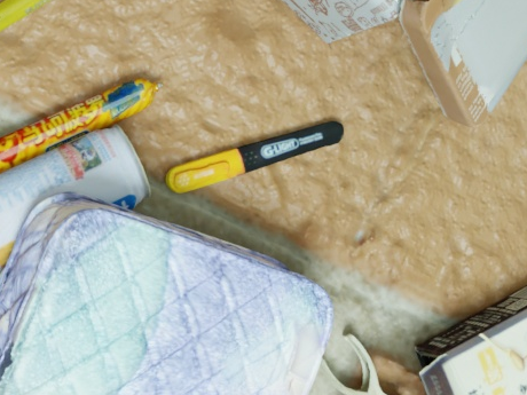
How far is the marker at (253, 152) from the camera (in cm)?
68.2
